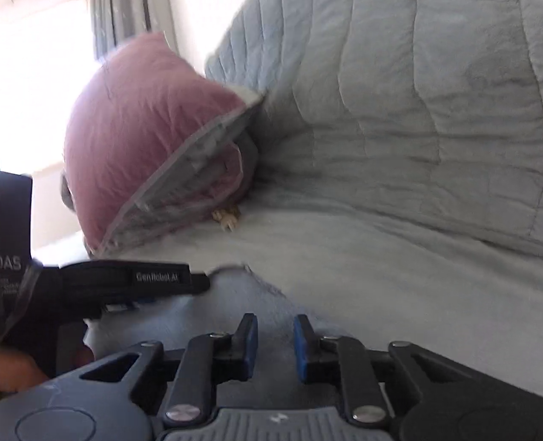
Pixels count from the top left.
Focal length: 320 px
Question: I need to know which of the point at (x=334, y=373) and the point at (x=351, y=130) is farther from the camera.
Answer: the point at (x=351, y=130)

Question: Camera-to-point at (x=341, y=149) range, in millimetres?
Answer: 495mm

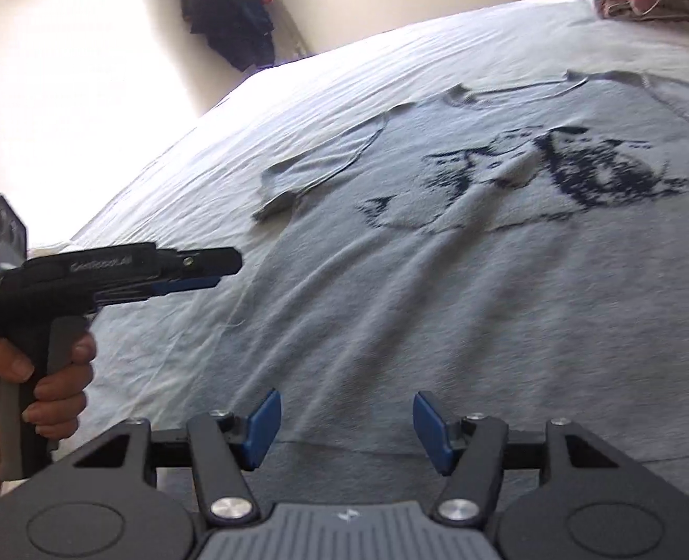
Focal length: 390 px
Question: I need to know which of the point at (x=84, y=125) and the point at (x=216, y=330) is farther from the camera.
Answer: the point at (x=84, y=125)

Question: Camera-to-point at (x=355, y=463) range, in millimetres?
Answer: 166mm

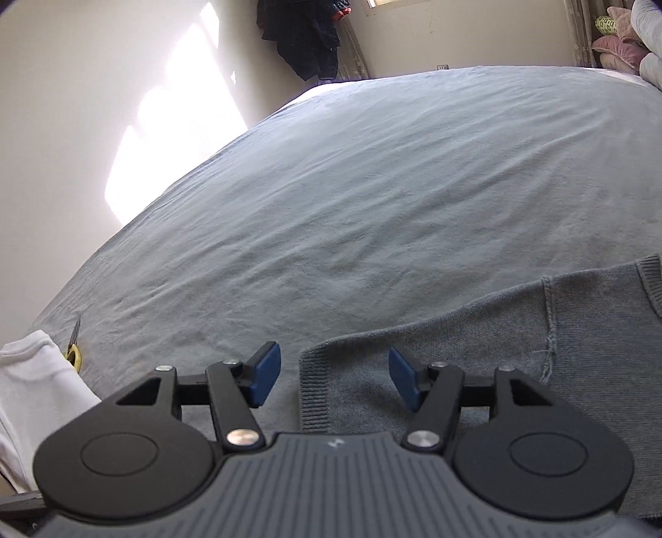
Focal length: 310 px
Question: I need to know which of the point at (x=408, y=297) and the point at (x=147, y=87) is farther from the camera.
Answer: the point at (x=147, y=87)

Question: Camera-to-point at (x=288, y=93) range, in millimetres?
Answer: 1926mm

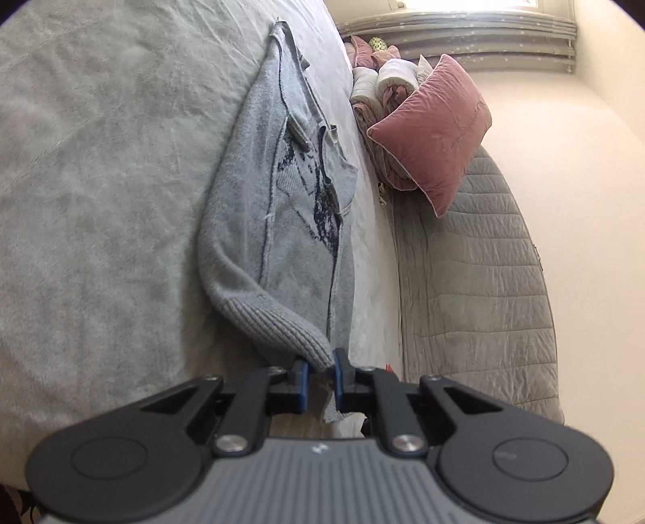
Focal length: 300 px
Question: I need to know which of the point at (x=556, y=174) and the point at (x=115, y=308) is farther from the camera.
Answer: the point at (x=556, y=174)

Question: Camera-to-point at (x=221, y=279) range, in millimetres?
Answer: 159mm

